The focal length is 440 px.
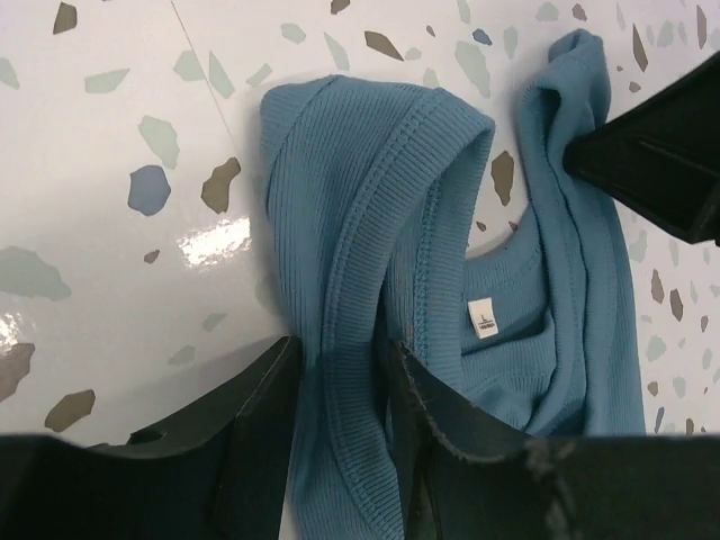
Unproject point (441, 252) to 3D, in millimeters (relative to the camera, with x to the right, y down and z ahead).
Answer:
(26, -7, 154)

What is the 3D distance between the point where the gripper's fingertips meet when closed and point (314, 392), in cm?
2.0

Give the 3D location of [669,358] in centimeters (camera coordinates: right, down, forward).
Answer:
(18.4, 5.1, 26.3)

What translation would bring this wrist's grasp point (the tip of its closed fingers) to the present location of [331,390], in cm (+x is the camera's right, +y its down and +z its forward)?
(-0.4, 1.6, 0.4)

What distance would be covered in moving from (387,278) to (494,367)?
0.073 metres

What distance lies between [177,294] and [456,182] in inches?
3.90

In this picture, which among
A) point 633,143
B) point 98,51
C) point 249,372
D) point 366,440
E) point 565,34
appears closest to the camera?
point 249,372

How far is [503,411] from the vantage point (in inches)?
7.58

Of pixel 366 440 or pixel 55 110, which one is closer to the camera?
pixel 55 110

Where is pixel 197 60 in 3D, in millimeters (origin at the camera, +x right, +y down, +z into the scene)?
(-56, -70, 142)

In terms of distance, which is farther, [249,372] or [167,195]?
[167,195]

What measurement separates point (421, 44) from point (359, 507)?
0.183 m

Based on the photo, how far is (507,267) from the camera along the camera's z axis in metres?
0.197

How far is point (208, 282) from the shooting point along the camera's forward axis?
0.143 m

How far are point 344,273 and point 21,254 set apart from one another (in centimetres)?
9.2

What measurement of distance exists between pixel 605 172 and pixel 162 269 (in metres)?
0.183

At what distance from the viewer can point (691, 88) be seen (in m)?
0.157

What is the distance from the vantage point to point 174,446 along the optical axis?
0.205 feet

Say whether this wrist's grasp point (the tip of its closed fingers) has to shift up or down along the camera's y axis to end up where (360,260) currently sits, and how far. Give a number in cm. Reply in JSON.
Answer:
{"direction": "up", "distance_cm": 2.9}

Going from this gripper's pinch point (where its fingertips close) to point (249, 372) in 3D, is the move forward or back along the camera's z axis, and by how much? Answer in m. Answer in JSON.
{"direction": "back", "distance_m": 0.041}

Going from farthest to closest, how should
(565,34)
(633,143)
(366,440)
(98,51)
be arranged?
1. (565,34)
2. (633,143)
3. (366,440)
4. (98,51)

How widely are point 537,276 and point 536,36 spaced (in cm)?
11.8

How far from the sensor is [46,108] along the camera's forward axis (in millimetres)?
124

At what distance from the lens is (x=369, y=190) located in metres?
0.138

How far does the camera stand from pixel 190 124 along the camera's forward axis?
14.1cm

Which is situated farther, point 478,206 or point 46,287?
point 478,206

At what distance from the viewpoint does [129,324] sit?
133 mm
